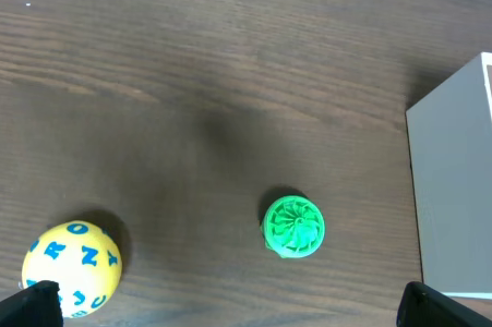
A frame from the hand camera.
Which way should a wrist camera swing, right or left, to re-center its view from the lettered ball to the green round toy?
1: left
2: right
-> 2: right
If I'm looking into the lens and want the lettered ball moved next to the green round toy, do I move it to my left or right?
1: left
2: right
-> 1: left
